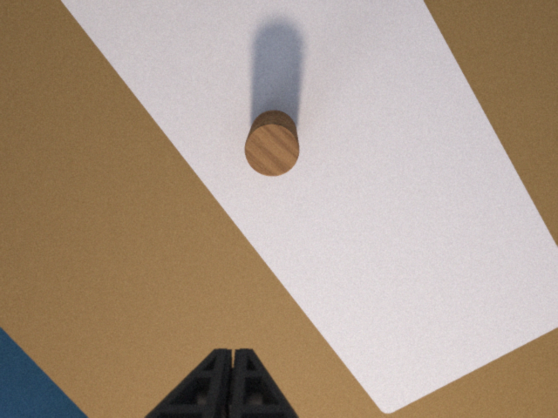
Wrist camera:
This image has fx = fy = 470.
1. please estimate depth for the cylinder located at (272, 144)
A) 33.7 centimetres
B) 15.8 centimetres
A
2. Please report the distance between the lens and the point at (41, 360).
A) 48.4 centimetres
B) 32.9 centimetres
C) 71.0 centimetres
A
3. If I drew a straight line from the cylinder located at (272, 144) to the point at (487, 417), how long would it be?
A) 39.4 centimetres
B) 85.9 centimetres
A
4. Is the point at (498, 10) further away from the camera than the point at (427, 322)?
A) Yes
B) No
B
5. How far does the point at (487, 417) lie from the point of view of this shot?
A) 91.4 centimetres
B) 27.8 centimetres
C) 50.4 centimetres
C
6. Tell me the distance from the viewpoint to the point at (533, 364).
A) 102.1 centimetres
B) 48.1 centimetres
B
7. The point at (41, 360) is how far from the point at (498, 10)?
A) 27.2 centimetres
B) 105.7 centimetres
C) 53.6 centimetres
C
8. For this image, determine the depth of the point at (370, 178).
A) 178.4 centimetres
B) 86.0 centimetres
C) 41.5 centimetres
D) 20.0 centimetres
C
